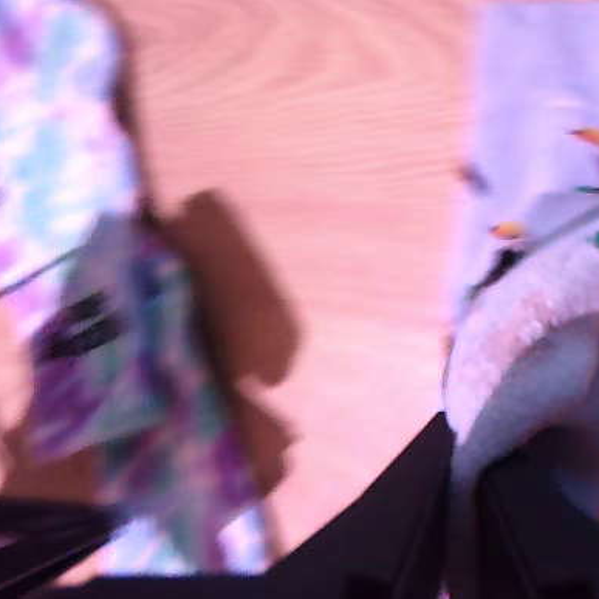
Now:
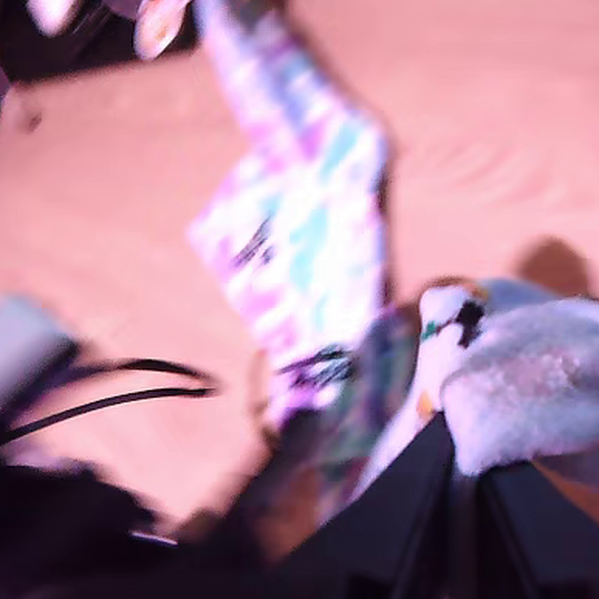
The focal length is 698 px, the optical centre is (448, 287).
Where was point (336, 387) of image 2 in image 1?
[99, 349]
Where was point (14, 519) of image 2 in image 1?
moved
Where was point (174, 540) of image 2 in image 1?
moved
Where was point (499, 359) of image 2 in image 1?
moved
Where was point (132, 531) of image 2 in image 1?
moved
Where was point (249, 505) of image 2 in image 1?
moved
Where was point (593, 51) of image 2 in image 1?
out of view
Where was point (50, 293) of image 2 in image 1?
out of view
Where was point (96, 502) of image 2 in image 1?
moved
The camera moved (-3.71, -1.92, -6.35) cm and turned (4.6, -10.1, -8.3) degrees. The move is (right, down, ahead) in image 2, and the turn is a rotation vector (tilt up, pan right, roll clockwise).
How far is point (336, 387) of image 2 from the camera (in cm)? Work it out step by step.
Match in image 1: (99, 349)
Lens distortion: small
With the camera's turn undone = (99, 349) rotated by (-4.6, 10.1, 8.3) degrees = (231, 360)
Disparity in x = 231 - 336 = -105 px
Pixels from centre = 231 - 448 = -217 px
Depth = (focal length * move right - pixels from centre * move ahead) / disparity = (698 * (-3.71) - (-217) * (-6.35)) / (-105) = (-2589.58 - 1377.95) / (-105) = -3967.53 / (-105) = 37.8 cm
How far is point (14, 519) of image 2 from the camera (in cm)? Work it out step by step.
Match in image 1: it moved, so can't triangulate
Depth ~ 20.0 cm
